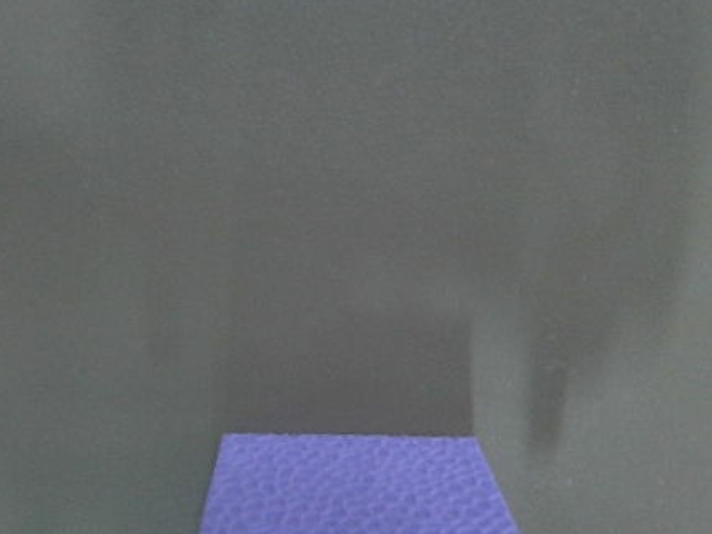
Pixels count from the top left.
Pixel <370, 428> sits 188 mm from the camera.
Pixel <594, 523> sits 199 mm from the camera.
Pixel <642, 486> sits 197 mm from the camera.
